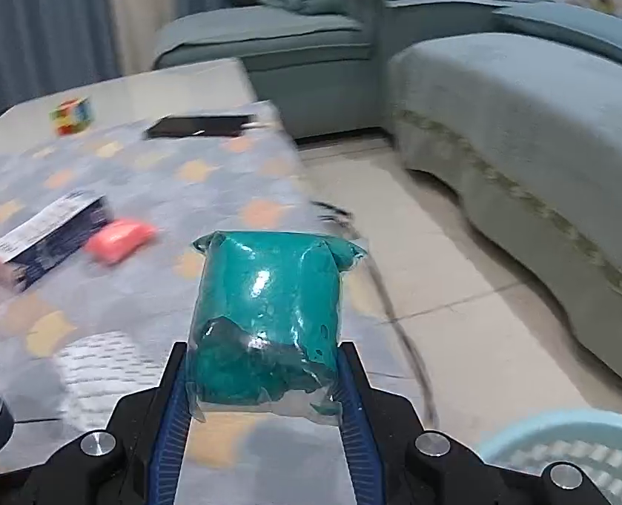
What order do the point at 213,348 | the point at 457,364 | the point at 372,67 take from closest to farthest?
1. the point at 213,348
2. the point at 457,364
3. the point at 372,67

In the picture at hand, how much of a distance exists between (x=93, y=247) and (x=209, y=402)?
13.43 inches

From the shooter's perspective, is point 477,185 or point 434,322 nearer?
point 434,322

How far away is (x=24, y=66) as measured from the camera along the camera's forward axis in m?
1.92

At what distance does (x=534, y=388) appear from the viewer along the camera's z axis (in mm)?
709

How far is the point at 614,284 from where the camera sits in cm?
64.0

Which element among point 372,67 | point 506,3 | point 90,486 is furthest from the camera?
point 372,67

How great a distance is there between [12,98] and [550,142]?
2482 millimetres

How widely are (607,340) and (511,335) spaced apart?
0.648ft

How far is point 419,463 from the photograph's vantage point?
7.6 cm

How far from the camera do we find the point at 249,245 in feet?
0.41

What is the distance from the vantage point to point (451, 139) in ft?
3.59

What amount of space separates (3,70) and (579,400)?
2.72 metres

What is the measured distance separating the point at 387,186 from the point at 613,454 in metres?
1.07

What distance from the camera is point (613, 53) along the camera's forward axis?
0.84 m

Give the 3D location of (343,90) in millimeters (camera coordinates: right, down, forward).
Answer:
(115, -534, 1449)

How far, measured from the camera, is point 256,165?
1.806 ft

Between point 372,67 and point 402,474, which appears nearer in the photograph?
point 402,474

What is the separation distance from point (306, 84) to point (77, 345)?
1.26 metres

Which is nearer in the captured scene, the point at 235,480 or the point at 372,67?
the point at 235,480

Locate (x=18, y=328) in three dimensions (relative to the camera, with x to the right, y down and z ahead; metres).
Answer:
(-0.247, 0.066, 0.326)

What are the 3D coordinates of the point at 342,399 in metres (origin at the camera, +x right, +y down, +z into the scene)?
(0.008, 0.035, 0.106)

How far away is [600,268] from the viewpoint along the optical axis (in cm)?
66.9
